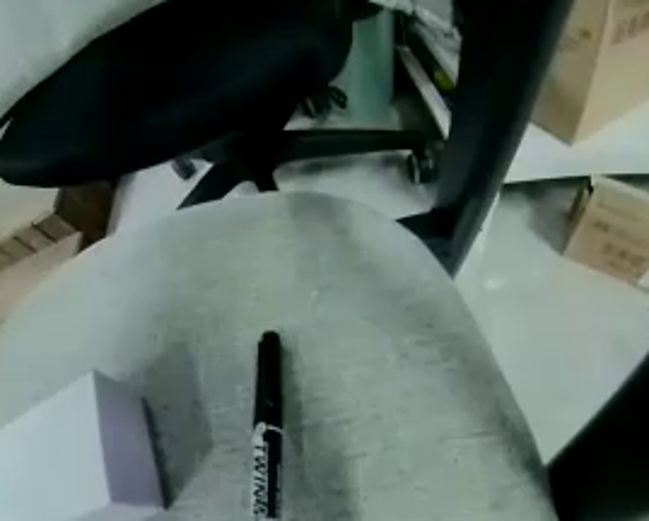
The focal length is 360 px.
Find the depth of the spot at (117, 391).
13.8cm.

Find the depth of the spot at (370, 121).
94.3cm.

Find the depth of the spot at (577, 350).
53.8cm.

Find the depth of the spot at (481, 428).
11.9cm.

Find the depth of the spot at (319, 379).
14.3cm.

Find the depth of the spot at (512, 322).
58.4cm.

